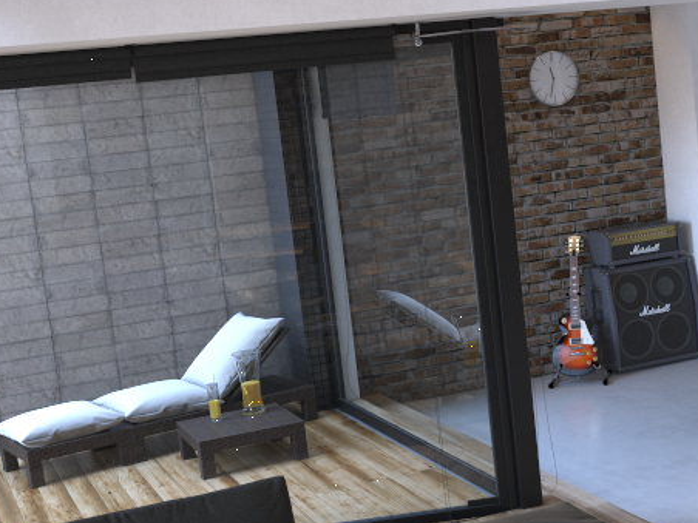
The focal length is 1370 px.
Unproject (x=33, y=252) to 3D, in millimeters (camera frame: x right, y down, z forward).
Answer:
(-1238, -36, 5583)

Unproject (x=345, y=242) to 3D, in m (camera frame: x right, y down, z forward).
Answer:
(-0.01, -0.08, 5.62)

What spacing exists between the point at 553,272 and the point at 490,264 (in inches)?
142

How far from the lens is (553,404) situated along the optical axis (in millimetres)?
8321

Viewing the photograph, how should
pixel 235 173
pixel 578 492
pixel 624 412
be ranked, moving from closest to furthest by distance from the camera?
pixel 235 173, pixel 578 492, pixel 624 412

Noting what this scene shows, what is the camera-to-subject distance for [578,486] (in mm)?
6601

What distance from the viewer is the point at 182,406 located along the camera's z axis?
567cm

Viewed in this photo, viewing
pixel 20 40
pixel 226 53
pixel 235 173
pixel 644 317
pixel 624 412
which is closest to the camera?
pixel 20 40

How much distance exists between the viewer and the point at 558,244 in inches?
359

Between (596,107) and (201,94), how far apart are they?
14.0ft

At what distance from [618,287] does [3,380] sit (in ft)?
15.0

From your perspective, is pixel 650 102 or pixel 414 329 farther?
pixel 650 102

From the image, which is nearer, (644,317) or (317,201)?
(317,201)

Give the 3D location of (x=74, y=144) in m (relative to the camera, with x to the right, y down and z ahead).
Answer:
(-1.07, -0.46, 5.54)

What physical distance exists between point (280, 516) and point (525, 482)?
190 centimetres

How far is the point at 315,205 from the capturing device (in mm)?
5596

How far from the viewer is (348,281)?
563 cm

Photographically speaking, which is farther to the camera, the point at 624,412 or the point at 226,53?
the point at 624,412

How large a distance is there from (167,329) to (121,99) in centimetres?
93

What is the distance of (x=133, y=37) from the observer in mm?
4631

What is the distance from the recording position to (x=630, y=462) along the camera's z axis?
6.90 m

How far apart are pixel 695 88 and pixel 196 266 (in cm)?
448

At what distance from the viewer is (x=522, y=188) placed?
29.5ft
